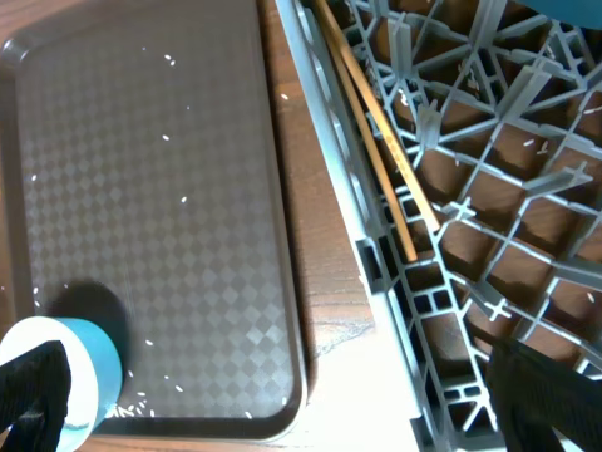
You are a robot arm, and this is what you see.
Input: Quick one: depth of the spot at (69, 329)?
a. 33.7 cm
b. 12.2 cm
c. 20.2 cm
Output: a
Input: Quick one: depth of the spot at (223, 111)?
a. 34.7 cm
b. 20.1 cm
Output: a
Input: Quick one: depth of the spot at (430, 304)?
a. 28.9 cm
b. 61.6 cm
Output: a
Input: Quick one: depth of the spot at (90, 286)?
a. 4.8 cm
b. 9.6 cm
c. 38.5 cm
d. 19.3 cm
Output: c
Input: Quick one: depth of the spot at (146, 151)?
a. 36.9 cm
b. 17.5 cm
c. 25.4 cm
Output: a
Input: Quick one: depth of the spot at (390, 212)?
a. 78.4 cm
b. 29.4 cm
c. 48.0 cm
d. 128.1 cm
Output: b
